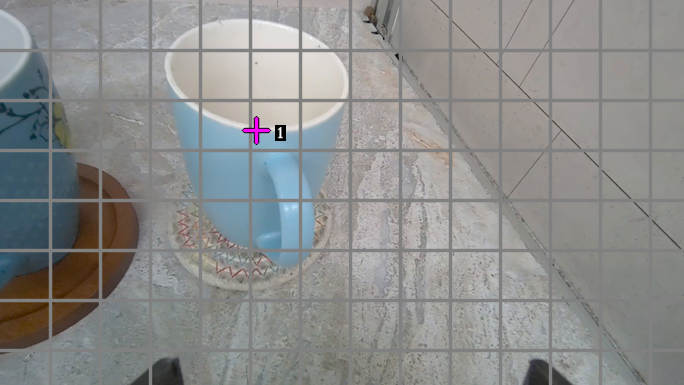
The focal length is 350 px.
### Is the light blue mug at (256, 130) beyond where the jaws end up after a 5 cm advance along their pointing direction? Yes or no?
yes

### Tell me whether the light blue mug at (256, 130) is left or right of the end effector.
left

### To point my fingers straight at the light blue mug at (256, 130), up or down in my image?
up

